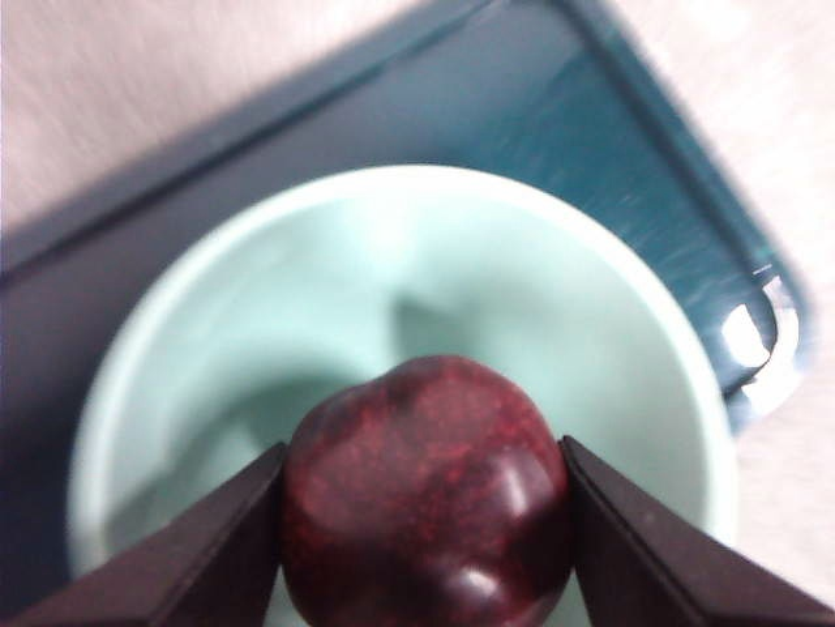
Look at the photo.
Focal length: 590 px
### Can you say whether the pale green bowl at (235, 340) must move left to come in line with the gripper, which is not moving? True or false?
False.

### Which is it in the photo: is the plum at (428, 494) to the left or to the right of the pale green bowl at (235, 340)?
right

### Does sliding the pale green bowl at (235, 340) across to the plum at (428, 494) bring it closer to the camera or take it farther from the camera?
closer

### Taking the plum at (428, 494) as the starting point, is the pale green bowl at (235, 340) up or down in the frame?
up

